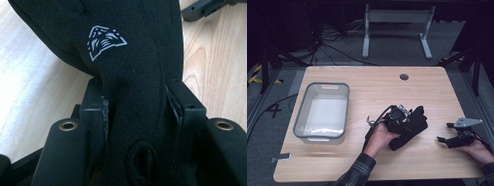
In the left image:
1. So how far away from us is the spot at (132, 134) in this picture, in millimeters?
84 millimeters
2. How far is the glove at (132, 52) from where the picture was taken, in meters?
0.092 meters
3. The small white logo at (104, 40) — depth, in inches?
3.7 inches
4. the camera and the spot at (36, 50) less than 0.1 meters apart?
no
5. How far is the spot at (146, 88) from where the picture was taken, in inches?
3.5 inches
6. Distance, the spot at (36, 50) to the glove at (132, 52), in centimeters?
11.3 centimeters
